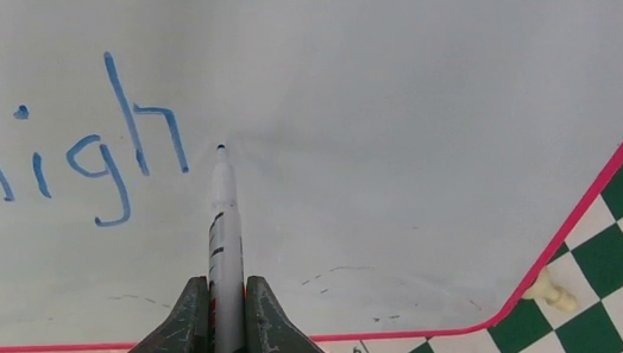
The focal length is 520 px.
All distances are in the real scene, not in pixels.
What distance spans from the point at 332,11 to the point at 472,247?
148 millimetres

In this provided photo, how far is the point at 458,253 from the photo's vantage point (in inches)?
10.34

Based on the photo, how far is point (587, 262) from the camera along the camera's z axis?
354 millimetres

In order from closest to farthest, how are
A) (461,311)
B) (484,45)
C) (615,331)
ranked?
(484,45) → (461,311) → (615,331)

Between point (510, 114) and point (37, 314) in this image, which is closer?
point (510, 114)

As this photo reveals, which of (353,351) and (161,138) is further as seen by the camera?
(353,351)

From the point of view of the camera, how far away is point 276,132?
194 mm

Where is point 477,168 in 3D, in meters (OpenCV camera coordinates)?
(0.067, -0.003, 0.222)

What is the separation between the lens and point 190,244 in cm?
23.2

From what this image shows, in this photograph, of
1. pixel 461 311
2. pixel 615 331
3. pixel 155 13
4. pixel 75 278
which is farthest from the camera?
pixel 615 331

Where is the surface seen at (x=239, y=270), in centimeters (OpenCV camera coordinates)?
(-2.0, 2.5, 13.6)

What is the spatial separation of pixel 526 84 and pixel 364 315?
15.4cm

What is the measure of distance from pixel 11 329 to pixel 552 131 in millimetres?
282

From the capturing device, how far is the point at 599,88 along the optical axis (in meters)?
0.20

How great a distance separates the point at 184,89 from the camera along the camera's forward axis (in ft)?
0.58

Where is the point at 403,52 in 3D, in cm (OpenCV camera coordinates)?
(3.0, -4.0, 17.8)

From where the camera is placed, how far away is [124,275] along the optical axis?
0.24 m

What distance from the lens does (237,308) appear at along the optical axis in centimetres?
10.9

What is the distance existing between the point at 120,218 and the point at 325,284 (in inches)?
4.36

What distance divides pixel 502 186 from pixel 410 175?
0.04 metres

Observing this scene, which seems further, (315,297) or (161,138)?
(315,297)

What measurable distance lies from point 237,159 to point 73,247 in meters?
0.09

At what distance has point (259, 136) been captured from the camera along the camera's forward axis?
19.4cm
